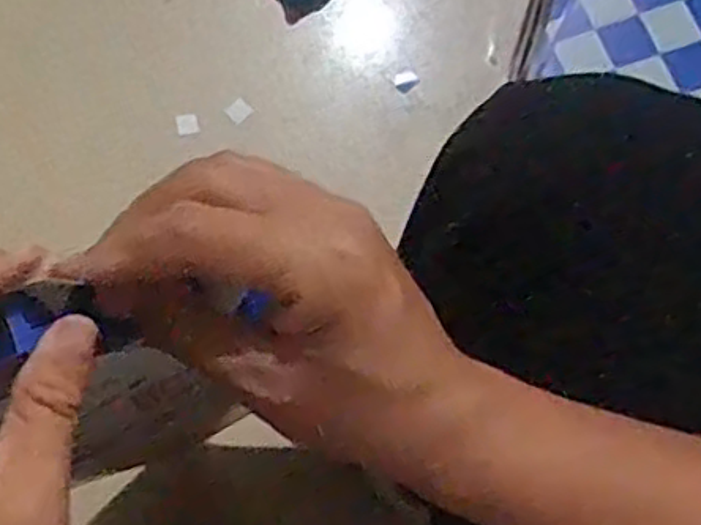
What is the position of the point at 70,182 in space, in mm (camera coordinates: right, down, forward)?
(-270, -78, 813)

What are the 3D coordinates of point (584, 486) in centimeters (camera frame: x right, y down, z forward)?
(7.5, 7.4, 31.2)

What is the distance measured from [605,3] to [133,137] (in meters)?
0.43

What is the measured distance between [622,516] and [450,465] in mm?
63

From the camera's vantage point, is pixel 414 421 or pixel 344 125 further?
pixel 344 125

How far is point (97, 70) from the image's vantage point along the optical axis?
2.874ft

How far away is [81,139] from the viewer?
83.9 centimetres

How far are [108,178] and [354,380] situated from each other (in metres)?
0.60

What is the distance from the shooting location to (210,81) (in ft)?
2.87

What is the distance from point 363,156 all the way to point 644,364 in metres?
0.46

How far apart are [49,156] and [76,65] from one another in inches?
4.46

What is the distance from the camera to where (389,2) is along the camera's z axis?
896mm

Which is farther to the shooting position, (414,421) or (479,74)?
(479,74)

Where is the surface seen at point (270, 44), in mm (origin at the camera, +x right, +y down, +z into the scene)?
(-82, -219, 875)

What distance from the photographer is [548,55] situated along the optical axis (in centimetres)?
74.4

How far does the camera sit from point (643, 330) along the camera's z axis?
0.42 metres

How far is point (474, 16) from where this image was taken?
91.2 centimetres

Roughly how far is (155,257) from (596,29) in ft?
1.90

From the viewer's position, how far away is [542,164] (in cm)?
42.4

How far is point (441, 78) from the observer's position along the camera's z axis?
0.89 meters
